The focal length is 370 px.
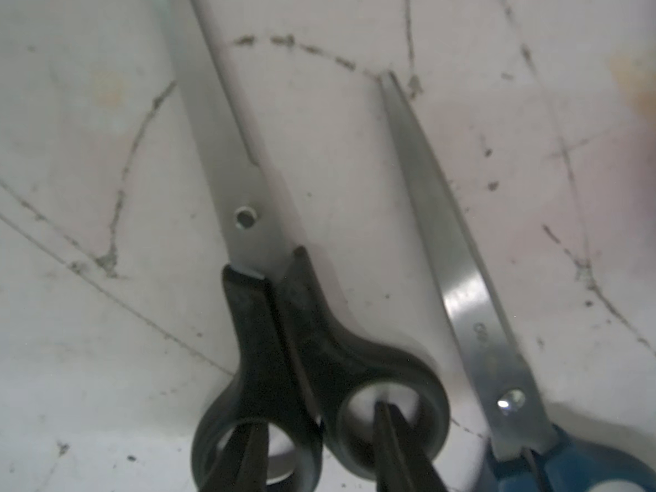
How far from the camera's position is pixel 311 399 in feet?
0.292

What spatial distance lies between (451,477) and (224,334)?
0.238 feet

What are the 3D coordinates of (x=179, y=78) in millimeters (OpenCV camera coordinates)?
(-26, -28, 63)

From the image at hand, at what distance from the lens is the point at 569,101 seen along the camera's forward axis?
7.1 cm

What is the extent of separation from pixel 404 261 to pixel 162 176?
0.169ft

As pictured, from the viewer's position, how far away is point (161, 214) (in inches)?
2.86

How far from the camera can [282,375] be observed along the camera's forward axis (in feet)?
0.274

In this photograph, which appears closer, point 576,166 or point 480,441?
point 576,166

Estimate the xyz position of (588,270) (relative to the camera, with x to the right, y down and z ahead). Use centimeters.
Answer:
(5.9, 0.5, 8.5)

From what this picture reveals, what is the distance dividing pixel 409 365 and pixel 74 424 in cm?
7.9

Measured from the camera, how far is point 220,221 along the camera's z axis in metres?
0.074

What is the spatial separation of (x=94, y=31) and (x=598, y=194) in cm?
10.1

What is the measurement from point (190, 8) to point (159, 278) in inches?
1.92

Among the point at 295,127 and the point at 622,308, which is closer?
the point at 295,127

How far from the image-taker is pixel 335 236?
0.077m

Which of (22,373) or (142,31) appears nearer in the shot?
(142,31)

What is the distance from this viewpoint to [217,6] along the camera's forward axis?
60mm

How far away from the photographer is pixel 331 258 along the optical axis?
78mm

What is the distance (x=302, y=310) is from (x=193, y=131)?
0.040 m

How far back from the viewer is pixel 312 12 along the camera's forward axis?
6.1 centimetres

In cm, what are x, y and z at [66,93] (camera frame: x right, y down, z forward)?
(-4.6, -2.5, 6.3)
